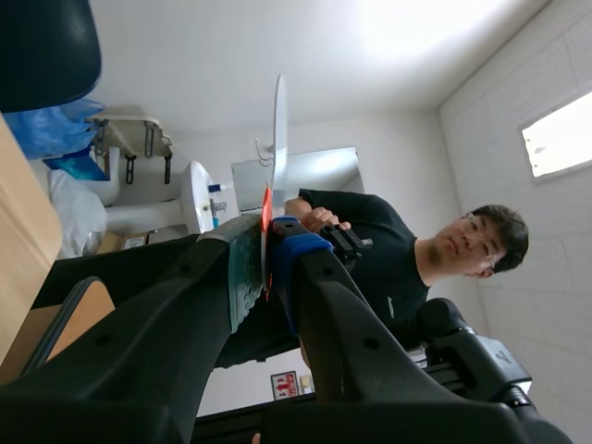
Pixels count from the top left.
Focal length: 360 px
What distance is the spot at pixel (x=400, y=184) from the camera at (m)?
2.47 m

What distance separates the spot at pixel (x=400, y=184) from the spot at pixel (x=506, y=293) (m)?
0.94 m

what is distance of the spot at pixel (x=506, y=293) to the camera
In m, please.
2.18 m

